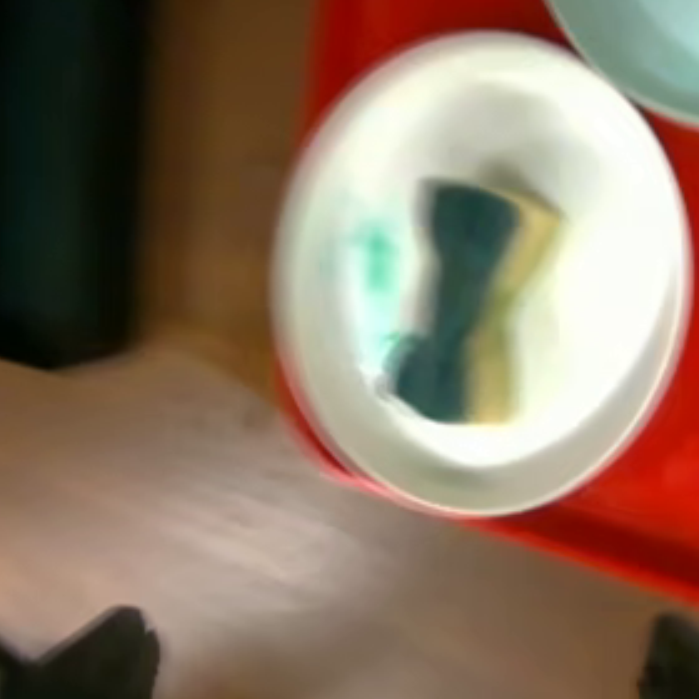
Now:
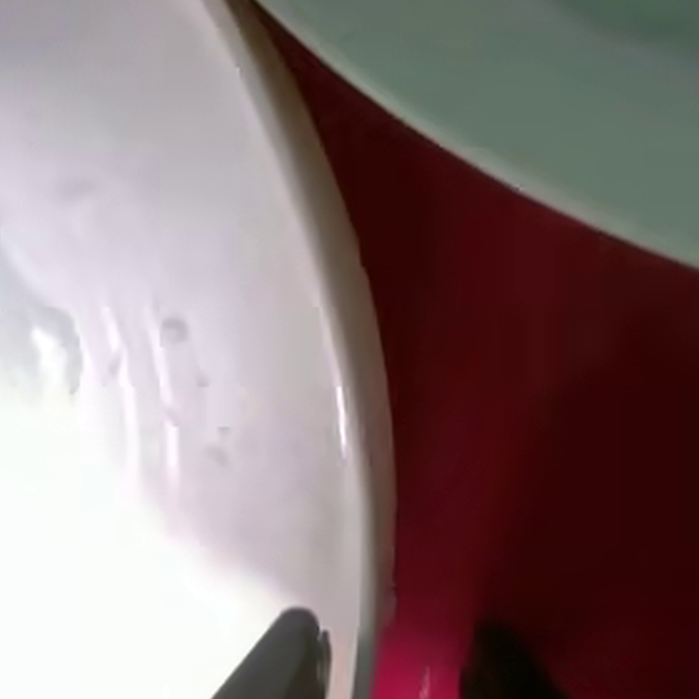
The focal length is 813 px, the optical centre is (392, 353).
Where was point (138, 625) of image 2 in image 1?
[560, 317]
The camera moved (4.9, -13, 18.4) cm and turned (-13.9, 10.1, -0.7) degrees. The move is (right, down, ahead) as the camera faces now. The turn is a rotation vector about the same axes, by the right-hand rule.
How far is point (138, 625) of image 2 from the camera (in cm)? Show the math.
In image 1: (560, 317)
Lens distortion: small
Corrected for the turn = (560, 317) rotated by (13.9, -10.1, 0.7) degrees = (419, 117)
Shift in y = 117 - 625 = -508 px
Pixels from centre = 117 - 353 = -236 px
Depth = (focal length * move down - pixels from centre * move ahead) / shift = (813 * (-13) - (-236) * 18.4) / (-508) = (-10569 - (-4342.4)) / (-508) = -6226.6 / (-508) = 12.3 cm
